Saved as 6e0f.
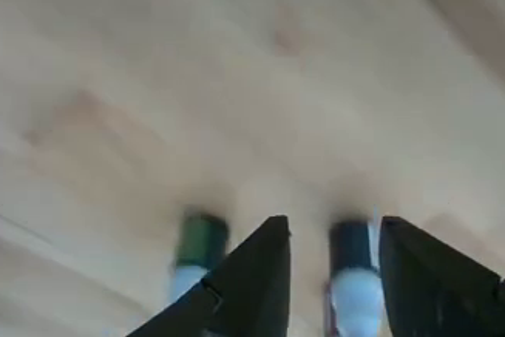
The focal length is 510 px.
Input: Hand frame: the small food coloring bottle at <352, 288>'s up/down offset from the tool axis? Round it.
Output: 4 cm down
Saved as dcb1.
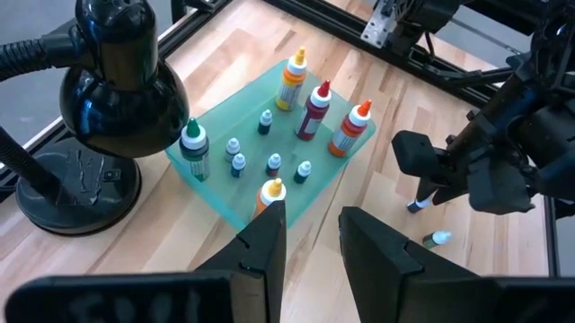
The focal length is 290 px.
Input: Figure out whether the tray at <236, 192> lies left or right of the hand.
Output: Left
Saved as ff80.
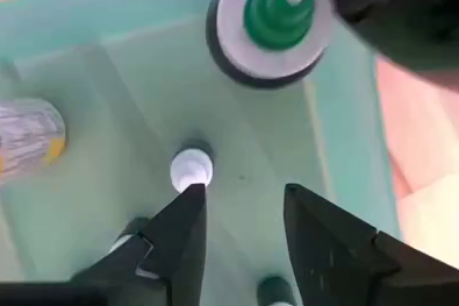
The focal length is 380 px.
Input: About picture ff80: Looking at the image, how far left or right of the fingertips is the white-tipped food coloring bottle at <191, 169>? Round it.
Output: 2 cm left
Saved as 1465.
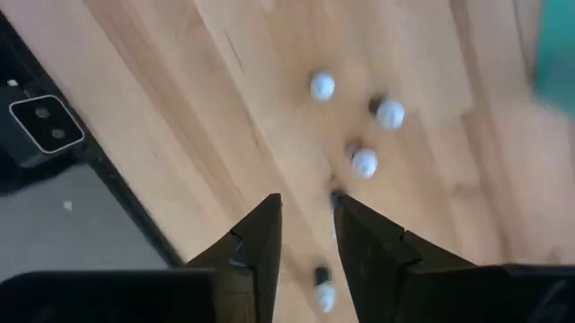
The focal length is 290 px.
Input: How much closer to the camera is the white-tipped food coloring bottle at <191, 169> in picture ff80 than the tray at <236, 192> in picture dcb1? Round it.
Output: 27 cm
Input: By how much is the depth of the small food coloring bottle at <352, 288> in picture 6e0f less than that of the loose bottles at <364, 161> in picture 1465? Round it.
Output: 6 cm
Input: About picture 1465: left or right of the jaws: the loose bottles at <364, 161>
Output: Right
